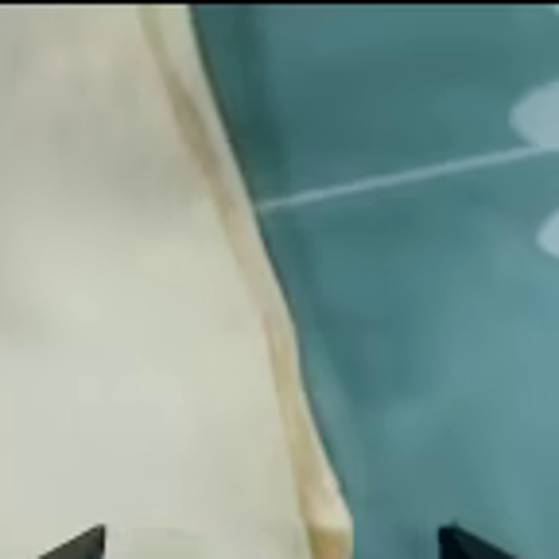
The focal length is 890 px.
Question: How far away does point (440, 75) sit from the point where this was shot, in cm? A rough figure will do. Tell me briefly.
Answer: 15 cm or so.

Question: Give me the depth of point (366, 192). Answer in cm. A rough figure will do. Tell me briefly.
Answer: Roughly 17 cm from the viewpoint.

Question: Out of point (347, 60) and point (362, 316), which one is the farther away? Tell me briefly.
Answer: Point (362, 316), I'd say.

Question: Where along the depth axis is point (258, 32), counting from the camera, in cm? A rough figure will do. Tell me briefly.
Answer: Approximately 16 cm.

